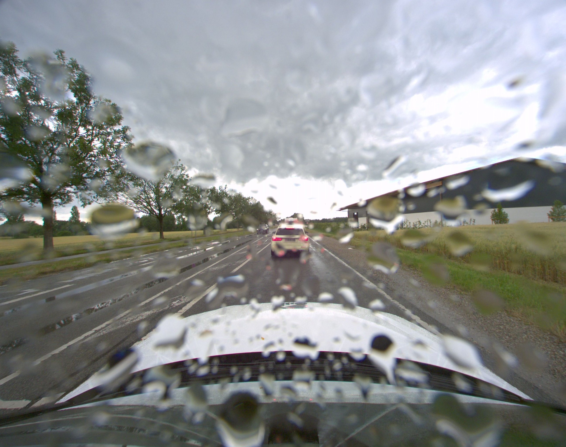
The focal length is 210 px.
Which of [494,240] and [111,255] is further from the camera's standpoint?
[111,255]

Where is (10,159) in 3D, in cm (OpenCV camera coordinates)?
(-1486, -332, 1138)

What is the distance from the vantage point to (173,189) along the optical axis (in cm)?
2561

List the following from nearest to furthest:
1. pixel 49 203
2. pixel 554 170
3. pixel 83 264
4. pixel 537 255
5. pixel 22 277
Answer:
1. pixel 537 255
2. pixel 22 277
3. pixel 83 264
4. pixel 49 203
5. pixel 554 170

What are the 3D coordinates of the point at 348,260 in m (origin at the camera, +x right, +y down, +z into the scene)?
(2.59, 1.58, 8.94)

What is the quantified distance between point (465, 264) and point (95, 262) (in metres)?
16.9

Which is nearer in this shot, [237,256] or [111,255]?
[237,256]

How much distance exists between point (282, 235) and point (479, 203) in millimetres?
38304

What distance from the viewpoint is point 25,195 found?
13.9 m

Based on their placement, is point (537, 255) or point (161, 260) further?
point (161, 260)

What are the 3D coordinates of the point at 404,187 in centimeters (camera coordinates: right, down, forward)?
(1942, -559, 3490)

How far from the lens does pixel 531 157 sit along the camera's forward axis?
31.7 meters

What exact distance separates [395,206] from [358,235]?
105 ft

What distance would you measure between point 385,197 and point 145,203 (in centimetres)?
4468

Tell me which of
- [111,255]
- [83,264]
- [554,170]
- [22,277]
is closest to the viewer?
[22,277]

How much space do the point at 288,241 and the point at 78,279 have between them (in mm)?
7439

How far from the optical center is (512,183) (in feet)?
108

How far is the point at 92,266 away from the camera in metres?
10.9

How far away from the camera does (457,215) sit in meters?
32.9

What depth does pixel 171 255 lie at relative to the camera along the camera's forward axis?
1251 centimetres

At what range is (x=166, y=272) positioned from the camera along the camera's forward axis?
7.35 meters

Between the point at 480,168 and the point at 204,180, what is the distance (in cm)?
4872

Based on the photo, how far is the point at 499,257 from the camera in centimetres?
739
